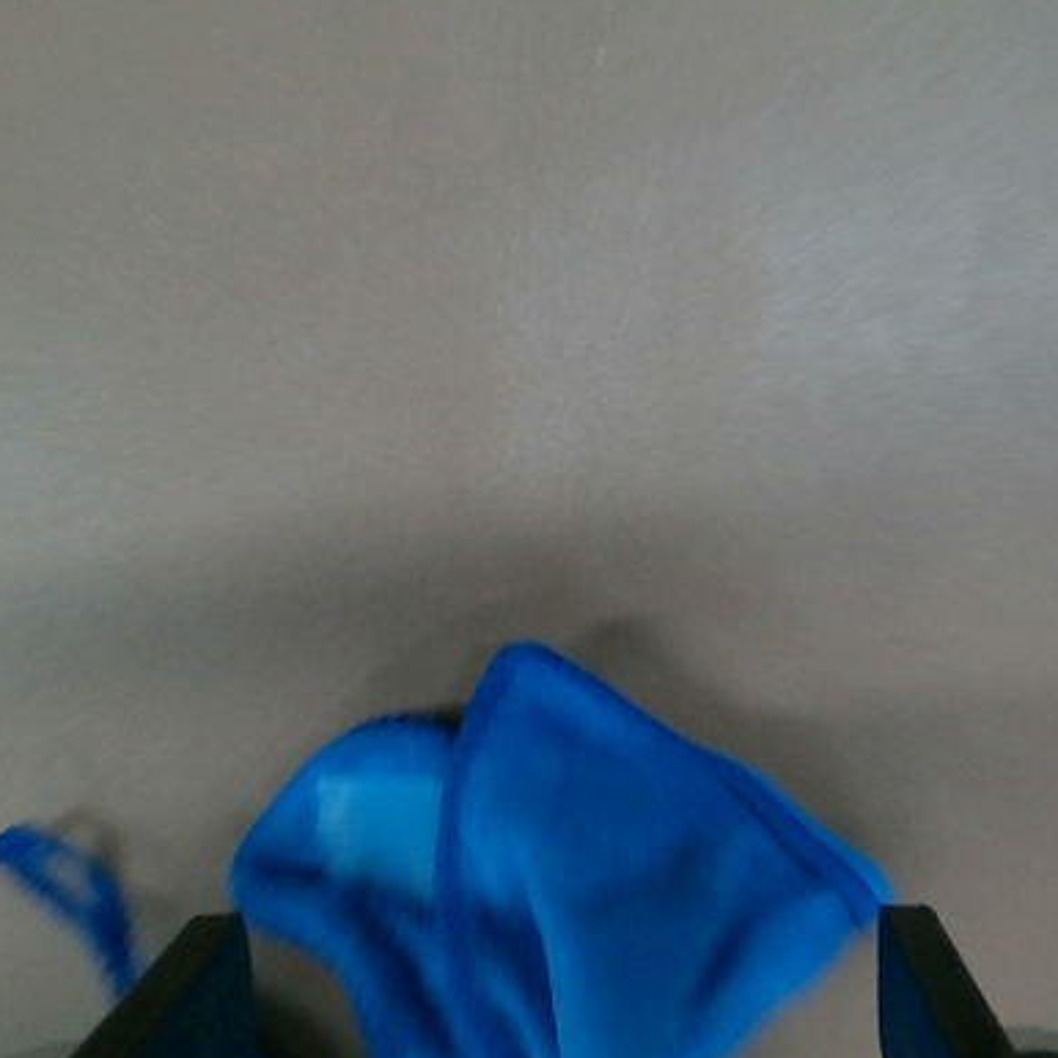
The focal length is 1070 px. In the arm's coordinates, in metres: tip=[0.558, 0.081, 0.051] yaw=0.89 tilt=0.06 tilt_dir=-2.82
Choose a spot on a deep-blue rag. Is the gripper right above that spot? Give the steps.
Deep-blue rag: at (559, 902)
Going straight down, the gripper lands at: (585, 852)
Offset right in the image ≈ -0.006 m
Offset up in the image ≈ -0.009 m
Image right, in the arm's axes = (cos(yaw), sin(yaw)) = (cos(0.89), sin(0.89)) = (0.629, 0.777)
Image up, in the arm's axes = (-sin(yaw), cos(yaw)) = (-0.777, 0.629)
Move = offset right * image right + offset up * image up = -0.006 * (0.629, 0.777) + (-0.009) * (-0.777, 0.629) = (0.003, -0.010) m
New position = tip + move = (0.558, 0.081) + (0.003, -0.010) = (0.561, 0.071) m
Length of the move = sqrt(0.003^2 + (-0.010)^2) = 0.010 m
Lined up (within 0.02 m)? 0.010 < 0.02, so yes
